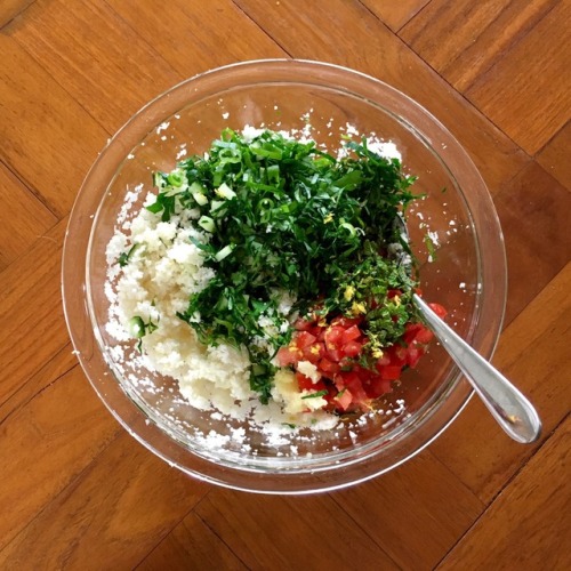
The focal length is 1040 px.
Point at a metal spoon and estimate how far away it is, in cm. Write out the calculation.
Position in the image: (487, 381)
Endpoints: (413, 295), (537, 439)
Span in the image = √((537 - 413)² + (439 - 295)²) = 190 px
Real span ≈ 10.4 cm
Distance = focal length · real span / span in the image = 1040 · 10.4 / 190 = 56.9 cm
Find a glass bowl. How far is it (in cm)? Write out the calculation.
Position in the image: (440, 272)
Endpoints: (258, 491), (320, 63)
Span in the image = √((320 - 258)² + (491 - 63)²) = 432 px
Real span ≈ 27.1 cm
Distance = focal length · real span / span in the image = 1040 · 27.1 / 432 = 65.2 cm
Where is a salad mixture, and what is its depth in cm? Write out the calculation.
Position in the image: (274, 276)
Endpoints: (110, 265), (443, 308)
Span in the image = √((443 - 110)² + (308 - 265)²) = 336 px
Real span ≈ 19.9 cm
Distance = focal length · real span / span in the image = 1040 · 19.9 / 336 = 61.6 cm
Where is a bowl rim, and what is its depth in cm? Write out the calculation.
Position in the image: (113, 165)
Endpoints: (62, 274), (500, 236)
Span in the image = √((500 - 62)² + (274 - 236)²) = 440 px
Real span ≈ 27.4 cm
Distance = focal length · real span / span in the image = 1040 · 27.4 / 440 = 64.8 cm
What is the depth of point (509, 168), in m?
0.69
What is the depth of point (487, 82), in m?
0.69
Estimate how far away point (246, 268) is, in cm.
60.8
